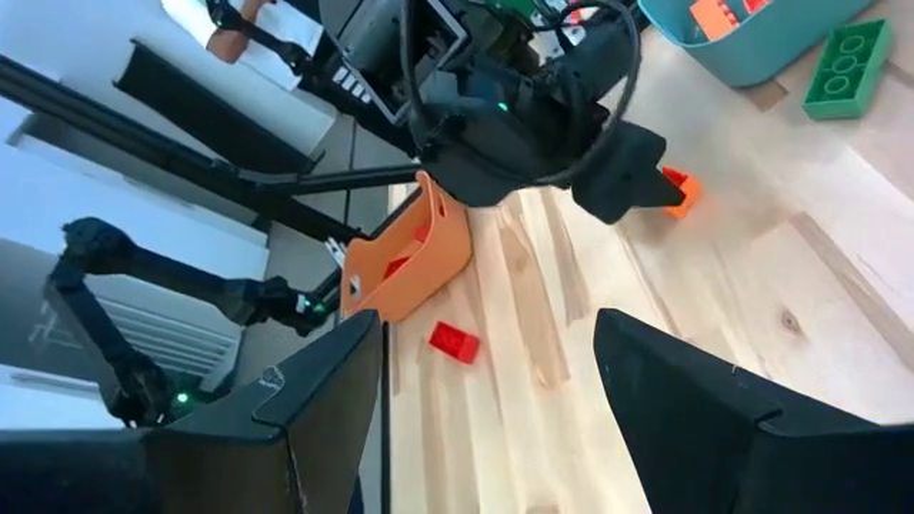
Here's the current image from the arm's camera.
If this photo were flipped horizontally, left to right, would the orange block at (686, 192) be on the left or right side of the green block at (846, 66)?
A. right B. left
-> A
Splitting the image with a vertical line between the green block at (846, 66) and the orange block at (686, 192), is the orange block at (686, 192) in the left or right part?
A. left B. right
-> A
